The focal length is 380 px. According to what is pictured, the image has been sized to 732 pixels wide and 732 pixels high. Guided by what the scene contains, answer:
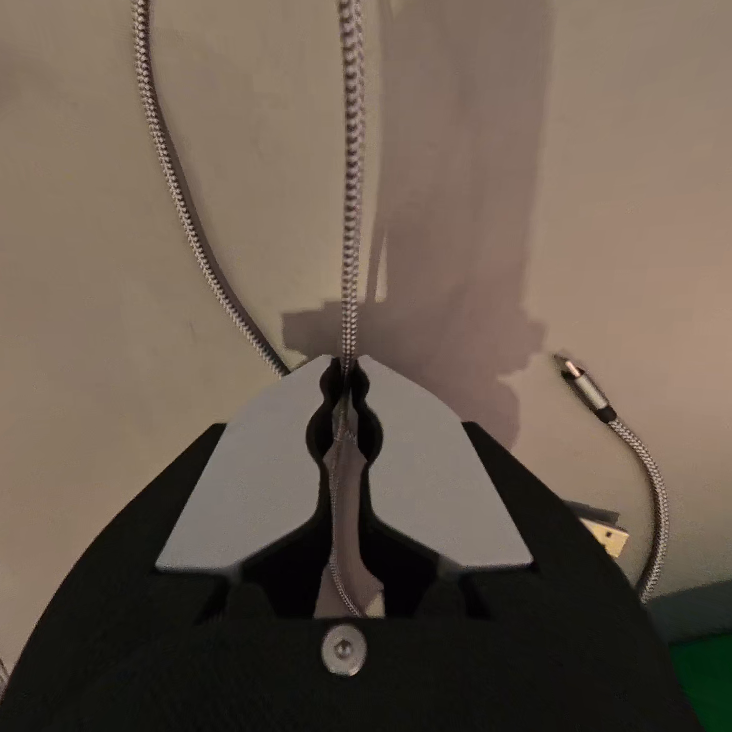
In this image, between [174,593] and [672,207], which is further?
[672,207]

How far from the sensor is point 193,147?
139mm

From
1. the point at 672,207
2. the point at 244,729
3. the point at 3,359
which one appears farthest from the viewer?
the point at 3,359

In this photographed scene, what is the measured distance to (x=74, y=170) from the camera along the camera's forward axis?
0.480 feet

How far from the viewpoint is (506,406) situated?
0.15 meters

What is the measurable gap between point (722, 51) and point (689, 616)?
0.21 m

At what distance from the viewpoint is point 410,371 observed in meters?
0.15

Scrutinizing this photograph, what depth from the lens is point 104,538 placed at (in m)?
0.07

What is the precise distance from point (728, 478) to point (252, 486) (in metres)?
0.18

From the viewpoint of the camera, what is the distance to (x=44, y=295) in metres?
0.16

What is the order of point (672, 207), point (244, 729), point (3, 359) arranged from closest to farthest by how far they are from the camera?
point (244, 729)
point (672, 207)
point (3, 359)

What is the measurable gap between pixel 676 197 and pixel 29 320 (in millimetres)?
254

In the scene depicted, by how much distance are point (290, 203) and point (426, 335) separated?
0.07 metres

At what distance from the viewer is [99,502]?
197 millimetres

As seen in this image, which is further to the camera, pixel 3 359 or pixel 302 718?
pixel 3 359

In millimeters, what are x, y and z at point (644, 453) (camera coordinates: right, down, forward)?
(103, 33, 146)

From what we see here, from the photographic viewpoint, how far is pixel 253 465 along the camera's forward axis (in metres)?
0.08

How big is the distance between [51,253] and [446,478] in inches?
7.17

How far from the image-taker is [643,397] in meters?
0.14

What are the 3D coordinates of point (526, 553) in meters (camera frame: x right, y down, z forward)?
(0.028, 0.033, 0.066)

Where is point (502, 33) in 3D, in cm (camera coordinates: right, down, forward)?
(4.0, -9.7, 11.9)

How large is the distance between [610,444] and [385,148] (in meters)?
0.14
